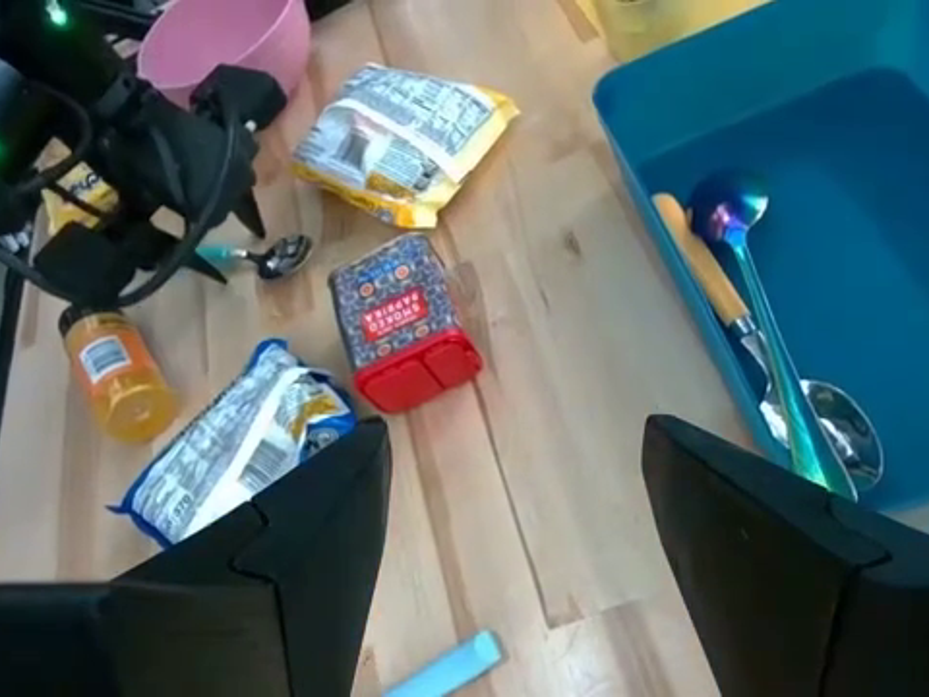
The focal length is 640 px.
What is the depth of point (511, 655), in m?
0.288
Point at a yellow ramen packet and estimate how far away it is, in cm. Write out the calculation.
Position in the image: (411, 126)
Opposite edges: (353, 204), (443, 80)
Apparent size = √((443 − 353)² + (204 − 80)²) = 153 px
Real size ≈ 10.5 cm
Depth = focal length × real size ÷ apparent size = 640 × 10.5 ÷ 153 = 43.9 cm
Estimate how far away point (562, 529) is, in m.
0.307
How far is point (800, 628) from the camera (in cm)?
7.1
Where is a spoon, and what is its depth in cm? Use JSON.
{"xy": [842, 417], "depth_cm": 27.5}
